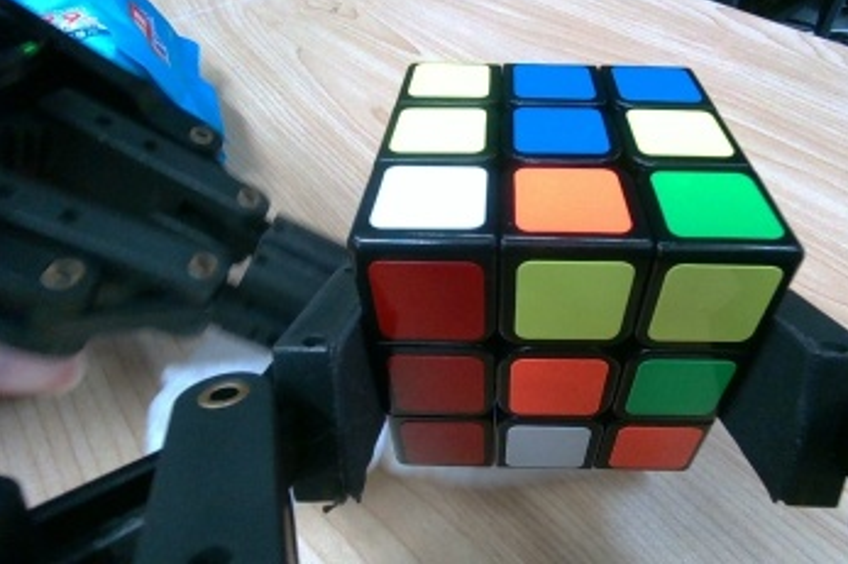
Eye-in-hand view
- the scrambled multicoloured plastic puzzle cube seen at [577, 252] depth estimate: 59 millimetres
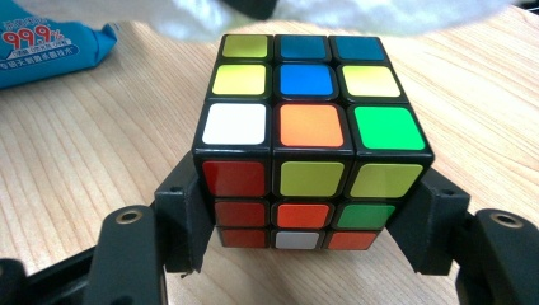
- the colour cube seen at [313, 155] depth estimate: 56 millimetres
